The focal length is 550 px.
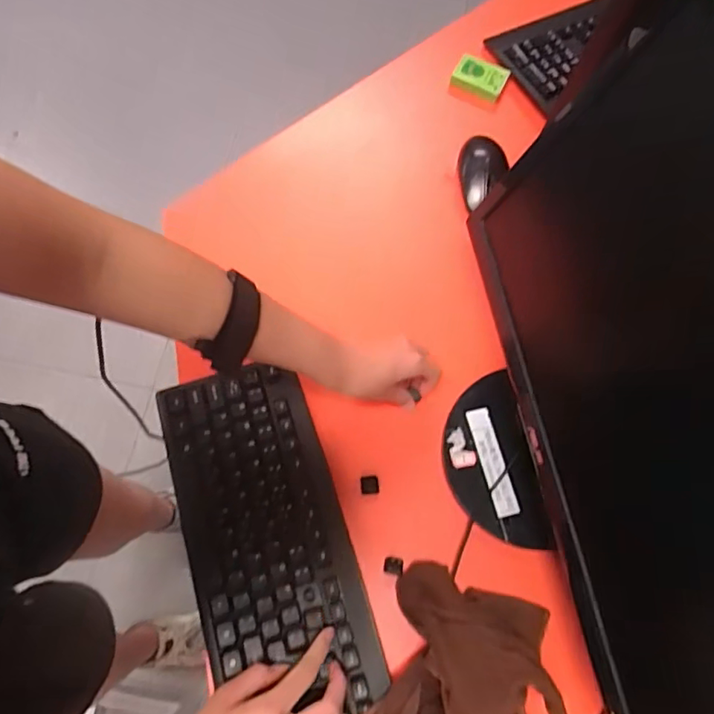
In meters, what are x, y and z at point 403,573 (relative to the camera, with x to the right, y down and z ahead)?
(0.043, 0.199, 0.504)

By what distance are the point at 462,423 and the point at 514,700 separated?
241 mm

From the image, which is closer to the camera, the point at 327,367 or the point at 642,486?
the point at 327,367

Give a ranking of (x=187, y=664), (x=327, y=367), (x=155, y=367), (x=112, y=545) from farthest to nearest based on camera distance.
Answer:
(x=155, y=367)
(x=187, y=664)
(x=112, y=545)
(x=327, y=367)

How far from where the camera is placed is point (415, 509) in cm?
53.4

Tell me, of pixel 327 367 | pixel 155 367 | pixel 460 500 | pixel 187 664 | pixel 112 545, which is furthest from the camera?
pixel 155 367

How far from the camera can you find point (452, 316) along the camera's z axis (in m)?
0.761

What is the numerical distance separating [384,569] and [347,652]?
0.253 feet

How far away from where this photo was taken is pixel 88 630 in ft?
1.836

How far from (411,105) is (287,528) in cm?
52.5

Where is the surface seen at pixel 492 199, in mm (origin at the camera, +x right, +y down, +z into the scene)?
(129, -149, 520)

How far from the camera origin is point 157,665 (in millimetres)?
1133

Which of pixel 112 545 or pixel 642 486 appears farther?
pixel 112 545

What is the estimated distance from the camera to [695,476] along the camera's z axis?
0.541 m

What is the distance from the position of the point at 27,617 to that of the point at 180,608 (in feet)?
2.788

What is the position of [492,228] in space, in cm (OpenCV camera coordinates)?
(13.1, -12.4, 52.9)

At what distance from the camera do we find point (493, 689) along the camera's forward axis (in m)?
0.408

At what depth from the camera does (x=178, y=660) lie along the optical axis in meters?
1.126

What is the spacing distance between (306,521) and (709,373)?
0.406 metres

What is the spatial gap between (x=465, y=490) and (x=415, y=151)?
416 mm

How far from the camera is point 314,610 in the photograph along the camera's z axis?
486 mm

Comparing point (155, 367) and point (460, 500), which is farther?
point (155, 367)

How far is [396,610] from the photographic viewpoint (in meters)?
0.512
